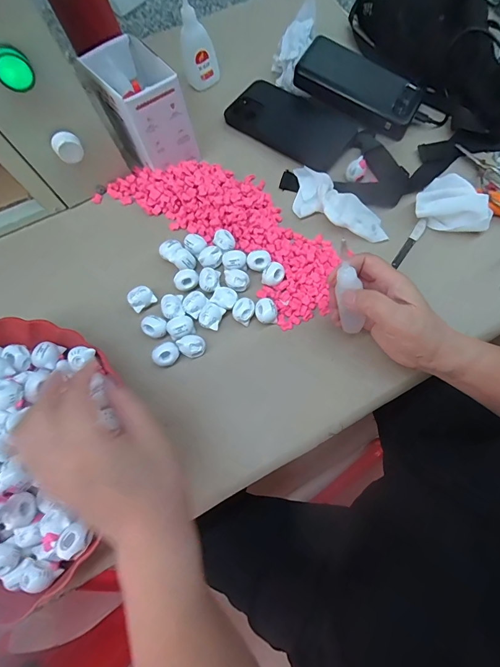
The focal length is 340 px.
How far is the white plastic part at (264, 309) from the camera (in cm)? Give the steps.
Edges: (266, 298), (266, 324)
Real span ≈ 2.8 cm
Span in the image = 324 − 298 = 26 px
Depth = focal length × real span ÷ span in the image = 340 × 2.8 ÷ 26 = 36.6 cm
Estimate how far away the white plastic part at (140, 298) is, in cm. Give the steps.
Edges: (129, 305), (152, 291)
Real span ≈ 2.8 cm
Span in the image = √((152 − 129)² + (305 − 291)²) = 27 px
Depth = focal length × real span ÷ span in the image = 340 × 2.8 ÷ 27 = 35.3 cm
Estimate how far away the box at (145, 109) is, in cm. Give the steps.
Edges: (109, 40), (181, 161)
Real span ≈ 15.9 cm
Span in the image = √((181 − 109)² + (161 − 40)²) = 141 px
Depth = focal length × real span ÷ span in the image = 340 × 15.9 ÷ 141 = 38.3 cm
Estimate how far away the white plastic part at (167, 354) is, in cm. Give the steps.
Edges: (151, 354), (180, 354)
Real span ≈ 2.8 cm
Span in the image = 180 − 151 = 29 px
Depth = focal length × real span ÷ span in the image = 340 × 2.8 ÷ 29 = 32.8 cm
